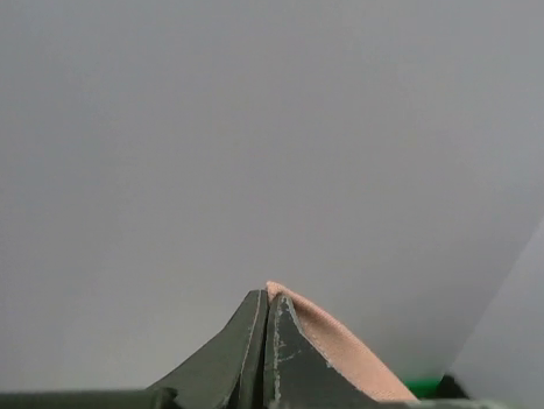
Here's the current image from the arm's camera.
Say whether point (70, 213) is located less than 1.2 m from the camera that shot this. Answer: yes
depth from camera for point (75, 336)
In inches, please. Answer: 25.5
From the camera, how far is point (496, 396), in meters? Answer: 0.939
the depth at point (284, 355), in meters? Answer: 0.090
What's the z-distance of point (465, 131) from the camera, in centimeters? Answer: 72.3
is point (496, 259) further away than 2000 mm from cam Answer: no
